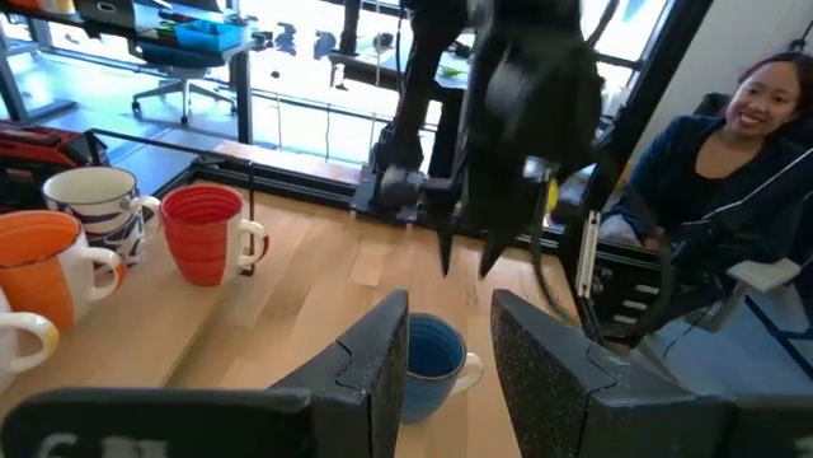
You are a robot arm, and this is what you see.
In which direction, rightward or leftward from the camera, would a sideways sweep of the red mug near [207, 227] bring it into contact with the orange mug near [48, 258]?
leftward

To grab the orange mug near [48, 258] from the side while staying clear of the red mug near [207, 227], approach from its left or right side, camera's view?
left

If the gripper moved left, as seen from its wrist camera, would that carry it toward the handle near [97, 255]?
yes

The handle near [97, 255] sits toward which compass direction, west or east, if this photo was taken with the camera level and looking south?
east

